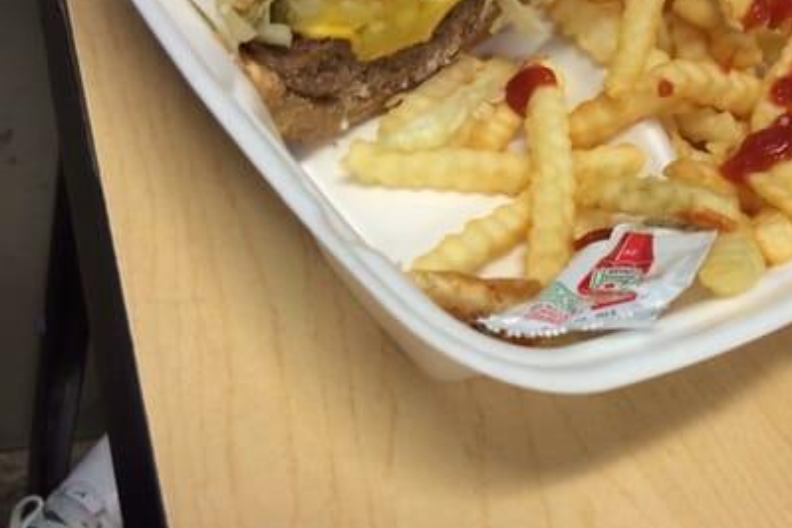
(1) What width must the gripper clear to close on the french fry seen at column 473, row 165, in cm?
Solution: about 1.4 centimeters
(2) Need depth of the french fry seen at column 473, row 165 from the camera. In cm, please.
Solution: about 59.0 centimeters
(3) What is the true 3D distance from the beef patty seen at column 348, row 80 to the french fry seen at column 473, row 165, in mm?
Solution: about 61 millimeters
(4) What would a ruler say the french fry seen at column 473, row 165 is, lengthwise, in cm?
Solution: about 10.1 centimeters
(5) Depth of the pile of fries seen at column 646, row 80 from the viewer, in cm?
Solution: about 60.8 centimeters
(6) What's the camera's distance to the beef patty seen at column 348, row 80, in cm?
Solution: about 61.6 centimeters
